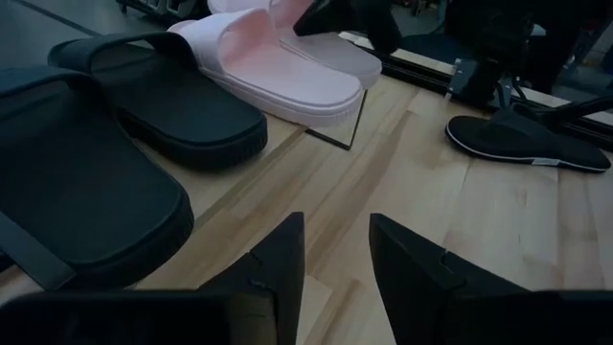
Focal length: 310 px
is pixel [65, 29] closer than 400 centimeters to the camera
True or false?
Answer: True.
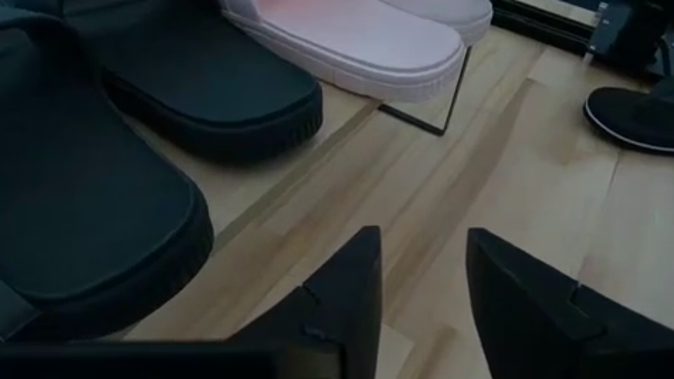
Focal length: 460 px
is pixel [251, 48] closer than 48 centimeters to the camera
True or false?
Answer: True.
